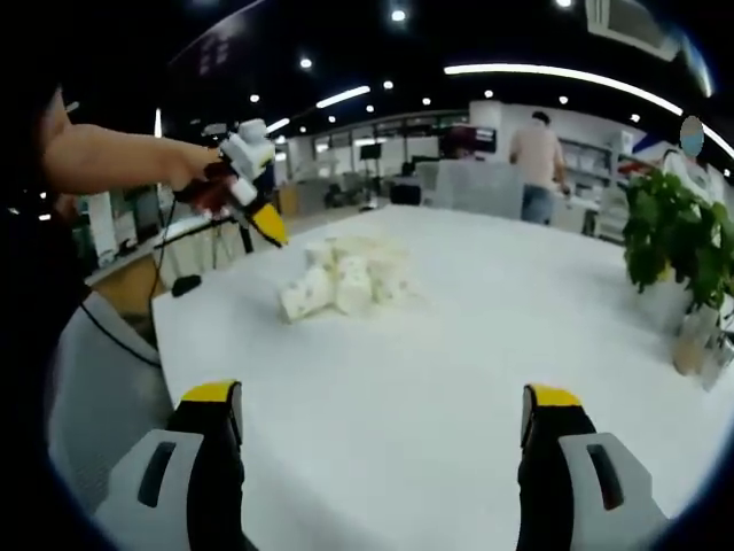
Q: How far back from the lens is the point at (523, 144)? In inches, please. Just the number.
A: 67.0
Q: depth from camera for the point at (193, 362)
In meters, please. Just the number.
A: 0.275
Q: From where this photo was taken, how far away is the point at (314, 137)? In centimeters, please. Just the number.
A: 518.1
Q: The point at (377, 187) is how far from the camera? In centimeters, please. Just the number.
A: 551.1
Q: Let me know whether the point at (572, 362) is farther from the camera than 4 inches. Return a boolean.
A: true
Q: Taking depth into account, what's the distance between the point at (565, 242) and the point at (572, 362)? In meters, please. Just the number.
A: 0.645
